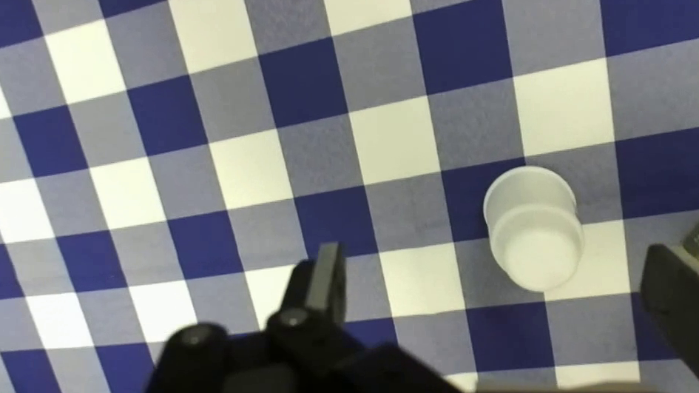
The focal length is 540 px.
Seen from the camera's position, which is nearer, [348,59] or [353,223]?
[348,59]

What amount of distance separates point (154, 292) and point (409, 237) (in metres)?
0.178

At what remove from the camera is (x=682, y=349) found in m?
0.132

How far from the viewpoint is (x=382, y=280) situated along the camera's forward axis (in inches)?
12.59

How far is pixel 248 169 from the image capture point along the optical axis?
0.324m

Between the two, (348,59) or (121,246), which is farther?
(121,246)

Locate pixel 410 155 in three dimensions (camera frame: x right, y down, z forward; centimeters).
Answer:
(3.3, -2.2, 29.4)

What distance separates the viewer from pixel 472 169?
28.7 centimetres

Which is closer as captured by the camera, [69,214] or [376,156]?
[376,156]

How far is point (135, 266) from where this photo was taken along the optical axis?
0.367 m

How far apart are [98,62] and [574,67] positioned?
26.9 cm

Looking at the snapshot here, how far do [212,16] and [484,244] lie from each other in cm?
19.5

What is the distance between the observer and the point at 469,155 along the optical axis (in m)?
0.285

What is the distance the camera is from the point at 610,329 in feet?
0.946

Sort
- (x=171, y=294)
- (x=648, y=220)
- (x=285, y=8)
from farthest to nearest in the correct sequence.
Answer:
(x=171, y=294)
(x=285, y=8)
(x=648, y=220)

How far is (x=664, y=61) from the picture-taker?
0.247m

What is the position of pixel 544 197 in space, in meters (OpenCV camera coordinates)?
(0.091, 0.000, 0.246)

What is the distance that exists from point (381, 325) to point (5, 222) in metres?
0.266

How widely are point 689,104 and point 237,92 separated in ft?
0.769

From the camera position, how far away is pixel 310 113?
30.4 centimetres

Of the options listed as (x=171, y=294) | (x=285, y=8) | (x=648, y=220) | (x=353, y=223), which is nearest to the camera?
(x=648, y=220)

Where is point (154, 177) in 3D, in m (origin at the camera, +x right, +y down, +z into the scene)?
(-0.119, -0.011, 0.344)

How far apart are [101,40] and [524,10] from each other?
23.9cm
